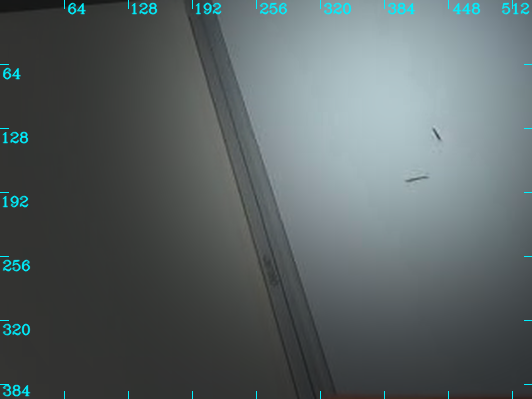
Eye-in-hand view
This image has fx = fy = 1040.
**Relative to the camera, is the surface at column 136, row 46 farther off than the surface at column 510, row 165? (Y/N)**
Y

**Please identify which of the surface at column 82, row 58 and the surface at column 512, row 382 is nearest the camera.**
the surface at column 512, row 382

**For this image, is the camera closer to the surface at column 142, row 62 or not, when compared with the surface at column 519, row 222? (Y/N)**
N

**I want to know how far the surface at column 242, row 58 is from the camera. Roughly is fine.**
27 inches

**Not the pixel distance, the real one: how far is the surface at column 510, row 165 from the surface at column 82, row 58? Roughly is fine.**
11 inches

